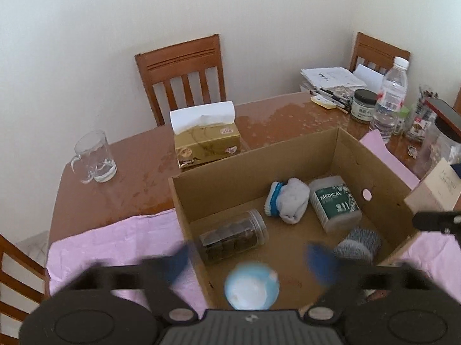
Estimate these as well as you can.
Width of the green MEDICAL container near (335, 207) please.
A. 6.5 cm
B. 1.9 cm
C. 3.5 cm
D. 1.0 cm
A. 6.5 cm

